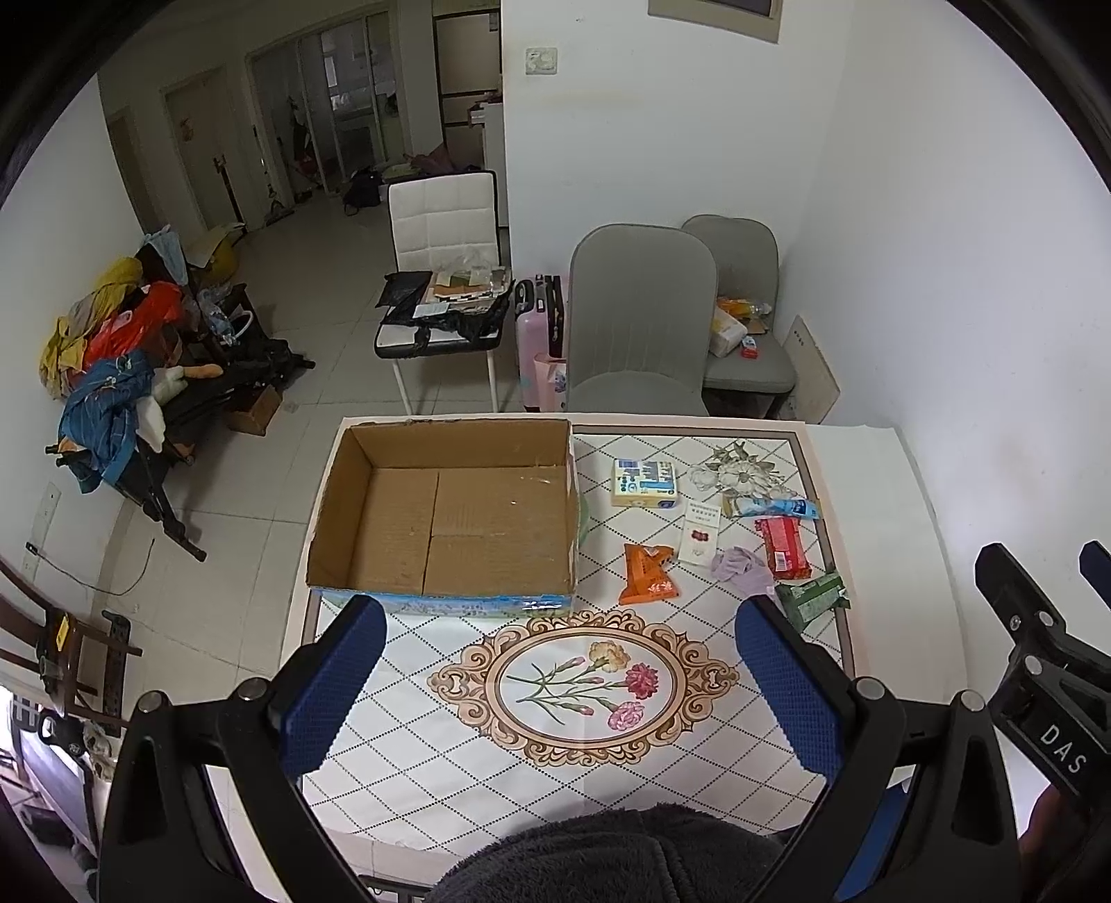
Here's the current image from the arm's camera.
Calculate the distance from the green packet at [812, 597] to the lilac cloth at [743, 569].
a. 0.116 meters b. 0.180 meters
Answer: a
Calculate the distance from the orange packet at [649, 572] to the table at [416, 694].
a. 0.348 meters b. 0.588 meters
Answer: a
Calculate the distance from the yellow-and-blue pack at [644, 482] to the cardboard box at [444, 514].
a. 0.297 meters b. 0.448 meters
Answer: a
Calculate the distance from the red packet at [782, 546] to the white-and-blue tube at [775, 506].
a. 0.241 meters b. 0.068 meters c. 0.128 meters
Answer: b
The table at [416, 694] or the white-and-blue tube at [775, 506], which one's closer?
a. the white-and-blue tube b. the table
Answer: b
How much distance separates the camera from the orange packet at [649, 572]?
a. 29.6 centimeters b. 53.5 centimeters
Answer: b
